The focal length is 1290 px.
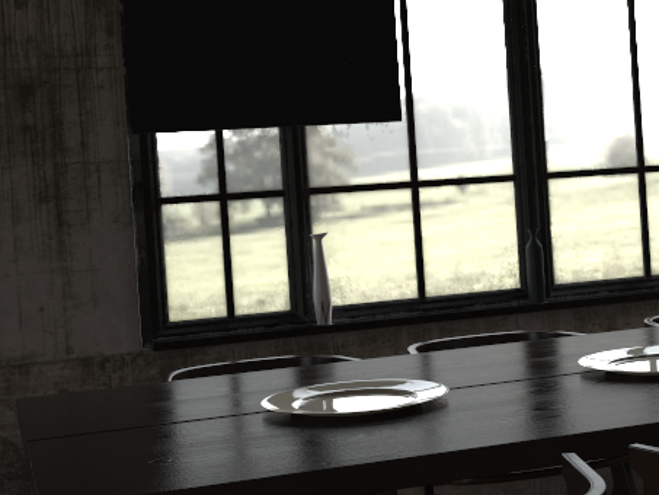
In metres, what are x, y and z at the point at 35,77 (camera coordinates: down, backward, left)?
(-0.70, -5.43, 1.21)

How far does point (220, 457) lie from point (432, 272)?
3054 millimetres

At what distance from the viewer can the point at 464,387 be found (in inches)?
149

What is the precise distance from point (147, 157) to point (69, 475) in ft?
9.08

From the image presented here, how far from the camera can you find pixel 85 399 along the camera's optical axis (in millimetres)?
4123

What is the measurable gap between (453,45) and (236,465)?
11.3ft

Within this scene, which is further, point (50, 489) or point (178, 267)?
point (178, 267)

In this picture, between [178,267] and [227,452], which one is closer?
[227,452]

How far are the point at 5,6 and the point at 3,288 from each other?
3.80ft

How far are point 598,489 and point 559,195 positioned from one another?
3.75m

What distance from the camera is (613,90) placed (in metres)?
6.23

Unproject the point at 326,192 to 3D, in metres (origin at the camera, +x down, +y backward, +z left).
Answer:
(-0.25, -5.86, 0.01)

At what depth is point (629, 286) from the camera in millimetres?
6252

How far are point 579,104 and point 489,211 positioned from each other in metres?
0.71

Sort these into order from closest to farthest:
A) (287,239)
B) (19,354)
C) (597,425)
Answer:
(597,425) < (19,354) < (287,239)

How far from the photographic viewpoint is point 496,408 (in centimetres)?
342

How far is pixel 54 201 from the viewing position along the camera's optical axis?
5.46m

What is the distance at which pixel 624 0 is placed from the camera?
6.23 m

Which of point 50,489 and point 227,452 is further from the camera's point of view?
point 227,452

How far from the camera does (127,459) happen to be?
10.3 ft

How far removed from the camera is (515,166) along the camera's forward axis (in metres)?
6.10

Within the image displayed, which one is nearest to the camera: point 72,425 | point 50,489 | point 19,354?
point 50,489

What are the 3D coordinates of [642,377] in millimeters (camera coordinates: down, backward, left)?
(380, -3723, -913)
